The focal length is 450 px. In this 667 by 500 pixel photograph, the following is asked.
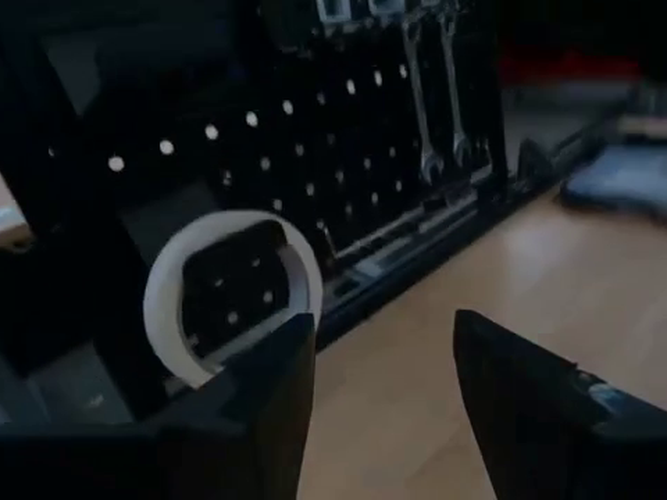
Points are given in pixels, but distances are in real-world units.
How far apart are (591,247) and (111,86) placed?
42.1 centimetres

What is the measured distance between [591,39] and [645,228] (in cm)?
26.8

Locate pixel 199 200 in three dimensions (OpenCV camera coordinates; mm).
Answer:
(-89, -33, 299)

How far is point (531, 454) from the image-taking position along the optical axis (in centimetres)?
6.9

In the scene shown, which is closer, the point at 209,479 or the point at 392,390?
the point at 209,479

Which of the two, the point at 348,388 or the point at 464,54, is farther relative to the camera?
the point at 464,54

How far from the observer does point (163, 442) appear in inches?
1.43

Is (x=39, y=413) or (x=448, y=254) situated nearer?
(x=448, y=254)

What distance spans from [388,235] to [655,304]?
0.221m

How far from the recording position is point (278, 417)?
0.233 ft

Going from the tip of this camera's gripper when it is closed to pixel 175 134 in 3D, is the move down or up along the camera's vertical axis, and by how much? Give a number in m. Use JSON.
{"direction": "up", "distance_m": 0.093}

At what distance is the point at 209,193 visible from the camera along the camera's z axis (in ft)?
0.994

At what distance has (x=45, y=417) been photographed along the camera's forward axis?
1310mm

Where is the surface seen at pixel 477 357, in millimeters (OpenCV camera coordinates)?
(29, 22, 89)

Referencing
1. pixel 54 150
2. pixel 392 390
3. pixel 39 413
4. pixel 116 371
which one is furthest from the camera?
pixel 39 413

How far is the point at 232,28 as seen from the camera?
0.295 m

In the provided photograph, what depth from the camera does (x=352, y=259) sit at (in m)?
0.393

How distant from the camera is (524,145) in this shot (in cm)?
58.6

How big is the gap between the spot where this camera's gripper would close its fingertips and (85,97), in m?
0.225

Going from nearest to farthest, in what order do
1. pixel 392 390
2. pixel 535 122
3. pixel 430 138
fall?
pixel 392 390 < pixel 430 138 < pixel 535 122

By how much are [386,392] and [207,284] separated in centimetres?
16.4

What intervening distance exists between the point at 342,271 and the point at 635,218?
0.321 meters

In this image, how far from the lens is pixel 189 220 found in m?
0.295

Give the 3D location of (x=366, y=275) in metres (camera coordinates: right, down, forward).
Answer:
(0.030, 0.023, 0.408)

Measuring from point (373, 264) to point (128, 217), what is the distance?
0.700 ft

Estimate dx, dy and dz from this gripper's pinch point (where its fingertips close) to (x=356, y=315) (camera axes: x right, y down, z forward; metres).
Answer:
(0.008, 0.037, 0.280)

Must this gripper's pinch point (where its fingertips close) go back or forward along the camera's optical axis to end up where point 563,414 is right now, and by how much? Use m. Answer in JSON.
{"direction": "back", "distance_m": 0.049}
